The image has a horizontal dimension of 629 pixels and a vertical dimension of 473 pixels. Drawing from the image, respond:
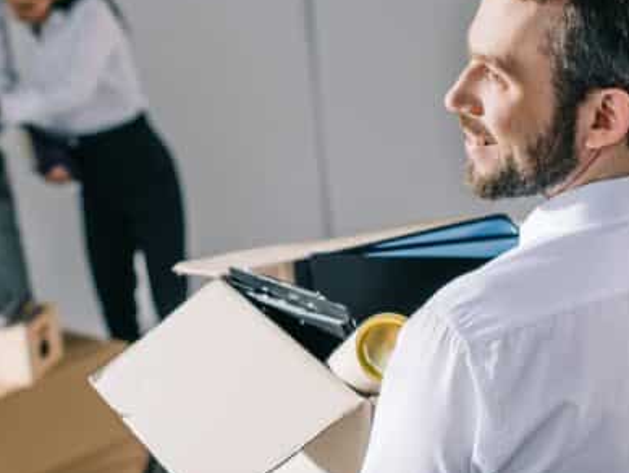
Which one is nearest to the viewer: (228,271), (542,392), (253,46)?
(542,392)

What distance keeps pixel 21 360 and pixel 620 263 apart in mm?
1705

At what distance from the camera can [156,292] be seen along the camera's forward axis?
3.01 m

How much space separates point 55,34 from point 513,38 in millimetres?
2101

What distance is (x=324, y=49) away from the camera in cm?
384

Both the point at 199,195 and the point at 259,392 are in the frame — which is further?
the point at 199,195

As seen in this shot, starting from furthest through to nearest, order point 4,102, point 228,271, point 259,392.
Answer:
point 4,102 > point 228,271 > point 259,392

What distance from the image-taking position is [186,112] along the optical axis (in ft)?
12.3

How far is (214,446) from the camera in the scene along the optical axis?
113cm

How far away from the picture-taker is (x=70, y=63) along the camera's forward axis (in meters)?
2.84

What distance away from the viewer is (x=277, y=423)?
3.69ft

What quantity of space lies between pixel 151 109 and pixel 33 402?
1.54 m

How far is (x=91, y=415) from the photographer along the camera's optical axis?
248 centimetres

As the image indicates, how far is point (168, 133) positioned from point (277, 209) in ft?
1.59

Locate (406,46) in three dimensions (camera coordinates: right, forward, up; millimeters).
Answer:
(316, 3908, 656)

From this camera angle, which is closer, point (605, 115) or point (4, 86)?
point (605, 115)

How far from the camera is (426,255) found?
4.93 ft

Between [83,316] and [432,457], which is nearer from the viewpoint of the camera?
[432,457]

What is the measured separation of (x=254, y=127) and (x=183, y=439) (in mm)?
2744

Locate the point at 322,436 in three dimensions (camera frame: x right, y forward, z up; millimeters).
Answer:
(8, 1206, -215)

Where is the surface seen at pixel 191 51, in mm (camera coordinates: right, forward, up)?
(-408, 3698, 614)

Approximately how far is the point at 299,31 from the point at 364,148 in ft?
1.55

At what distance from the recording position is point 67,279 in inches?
148
